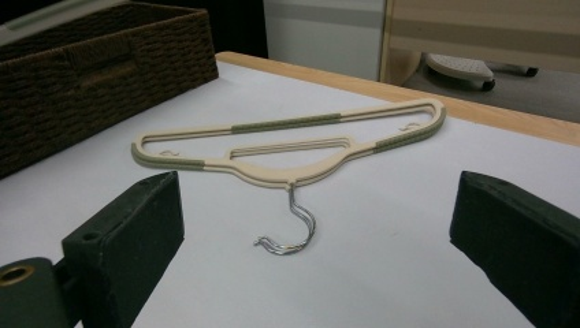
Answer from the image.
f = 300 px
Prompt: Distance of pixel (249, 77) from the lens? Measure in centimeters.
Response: 56 centimeters

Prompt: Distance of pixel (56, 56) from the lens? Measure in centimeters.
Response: 37 centimeters

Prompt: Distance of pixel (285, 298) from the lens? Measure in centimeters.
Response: 22 centimeters

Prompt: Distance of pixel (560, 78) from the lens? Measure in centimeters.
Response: 169 centimeters

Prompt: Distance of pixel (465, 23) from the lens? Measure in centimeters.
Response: 122 centimeters

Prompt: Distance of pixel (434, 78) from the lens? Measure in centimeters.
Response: 184 centimeters

